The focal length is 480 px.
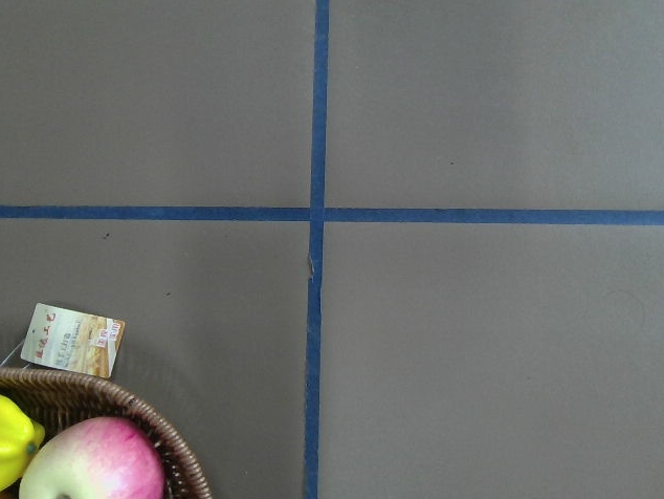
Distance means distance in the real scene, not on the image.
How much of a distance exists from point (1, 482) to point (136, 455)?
0.089 meters

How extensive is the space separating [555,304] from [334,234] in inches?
6.37

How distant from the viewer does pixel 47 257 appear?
369mm

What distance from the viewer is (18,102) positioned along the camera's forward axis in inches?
14.79

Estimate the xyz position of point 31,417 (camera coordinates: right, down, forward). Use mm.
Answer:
(-221, 124, 356)

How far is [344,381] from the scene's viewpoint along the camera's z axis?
347 millimetres

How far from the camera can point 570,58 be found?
341mm

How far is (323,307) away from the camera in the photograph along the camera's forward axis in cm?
35.0

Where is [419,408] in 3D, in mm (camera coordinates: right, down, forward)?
(62, 112, 342)

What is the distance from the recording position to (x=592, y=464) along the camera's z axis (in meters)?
0.331

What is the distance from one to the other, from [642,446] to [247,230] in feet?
1.024

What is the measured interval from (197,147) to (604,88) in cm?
29.5

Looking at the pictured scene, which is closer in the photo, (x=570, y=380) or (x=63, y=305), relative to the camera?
(x=570, y=380)

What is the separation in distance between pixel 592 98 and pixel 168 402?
1.227 feet

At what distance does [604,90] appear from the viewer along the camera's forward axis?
33.8 centimetres

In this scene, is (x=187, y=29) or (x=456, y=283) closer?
(x=456, y=283)

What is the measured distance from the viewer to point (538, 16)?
1.127 feet

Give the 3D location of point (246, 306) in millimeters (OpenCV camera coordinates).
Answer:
(-62, 42, 355)

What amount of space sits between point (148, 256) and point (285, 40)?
0.625 ft

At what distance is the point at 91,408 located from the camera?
34.3 centimetres
